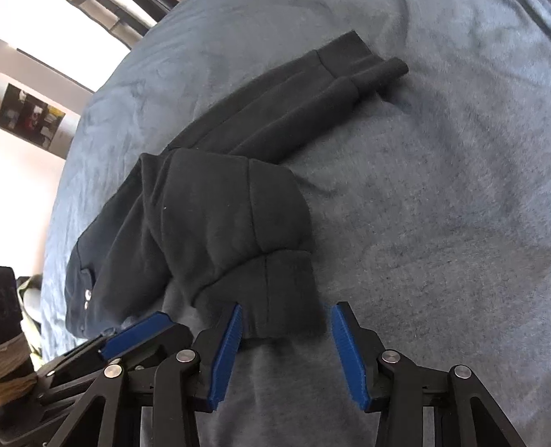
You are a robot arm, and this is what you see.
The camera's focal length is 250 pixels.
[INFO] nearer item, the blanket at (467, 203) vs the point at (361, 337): the point at (361, 337)
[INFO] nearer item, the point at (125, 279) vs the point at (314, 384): the point at (314, 384)
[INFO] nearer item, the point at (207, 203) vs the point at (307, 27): the point at (207, 203)
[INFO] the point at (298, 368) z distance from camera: 5.3 in
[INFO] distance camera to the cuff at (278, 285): 5.3 in
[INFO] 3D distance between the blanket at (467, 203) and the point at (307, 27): 11.0 in
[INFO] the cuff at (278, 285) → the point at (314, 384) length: 2.5 in
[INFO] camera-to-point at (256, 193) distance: 6.0 in
